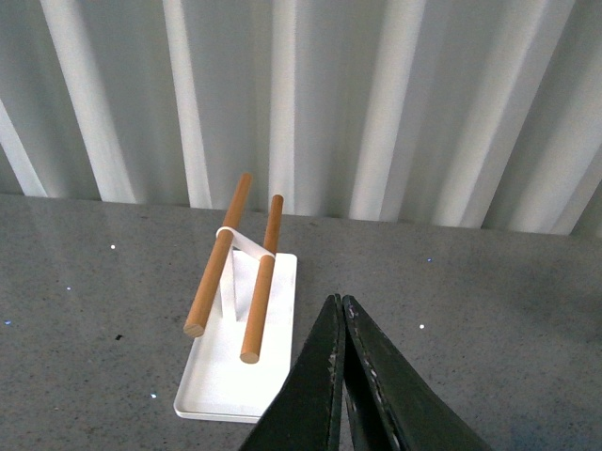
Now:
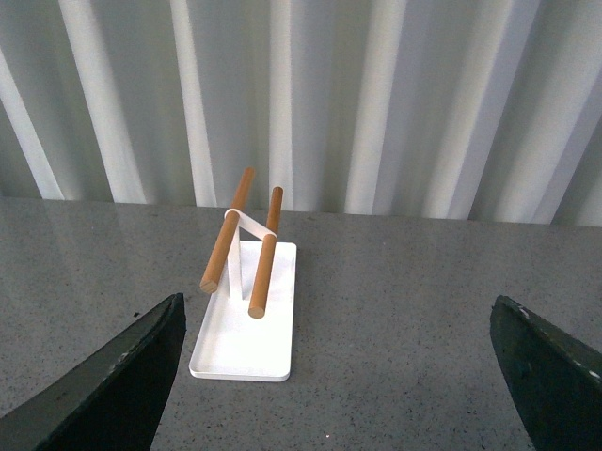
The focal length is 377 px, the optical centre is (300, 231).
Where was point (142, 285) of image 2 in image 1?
[127, 301]
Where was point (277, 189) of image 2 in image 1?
[276, 198]
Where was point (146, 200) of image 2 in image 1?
[135, 200]
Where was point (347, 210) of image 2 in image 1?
[352, 216]
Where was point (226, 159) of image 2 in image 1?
[222, 158]
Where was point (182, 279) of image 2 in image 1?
[171, 294]
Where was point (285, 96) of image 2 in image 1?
[288, 92]
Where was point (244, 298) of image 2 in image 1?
[238, 319]
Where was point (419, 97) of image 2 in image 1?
[436, 96]
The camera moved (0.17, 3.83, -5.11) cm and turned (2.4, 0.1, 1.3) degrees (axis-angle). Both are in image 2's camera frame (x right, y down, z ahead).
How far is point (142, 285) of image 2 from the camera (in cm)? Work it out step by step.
In image 1: (127, 301)
Lens distortion: small
Without the rotation = (127, 301) rotated by (-2.4, -0.1, -1.3) degrees = (126, 322)
Parallax in y = 322 - 285 = 37 px
Pixels from centre = 322 - 231 = 91 px
Depth = (focal length · move down - pixels from centre · move ahead) / parallax = (377 · 3.83 - 91 · (-5.11)) / 37 = (1443.91 - (-465.01)) / 37 = 1908.92 / 37 = 51.6 cm
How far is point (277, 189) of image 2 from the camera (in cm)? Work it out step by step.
In image 1: (276, 198)
Lens distortion: small
Without the rotation = (276, 198) rotated by (-2.4, -0.1, -1.3) degrees = (275, 214)
Parallax in y = 214 - 189 = 25 px
Pixels from centre = 214 - 231 = -17 px
Depth = (focal length · move down - pixels from centre · move ahead) / parallax = (377 · 3.83 - (-17) · (-5.11)) / 25 = (1443.91 - 86.87) / 25 = 1357.04 / 25 = 54.3 cm
